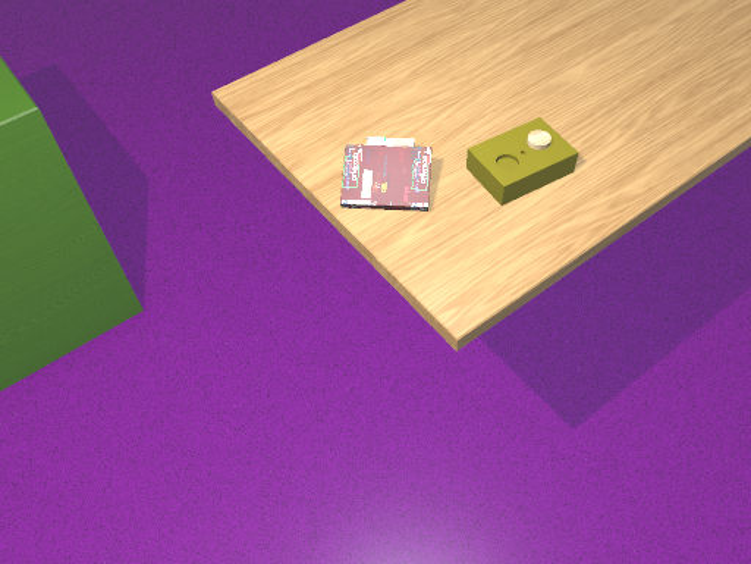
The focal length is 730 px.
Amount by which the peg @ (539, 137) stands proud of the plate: 0.8 centimeters
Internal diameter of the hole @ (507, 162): 3.3 centimeters
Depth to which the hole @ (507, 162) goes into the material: 0.7 centimeters
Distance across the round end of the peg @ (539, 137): 3.3 centimeters
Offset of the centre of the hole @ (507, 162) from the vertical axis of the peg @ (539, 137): 6.3 centimeters
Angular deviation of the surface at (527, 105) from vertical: 90 degrees
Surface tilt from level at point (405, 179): 22 degrees
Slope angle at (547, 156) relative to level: 4 degrees
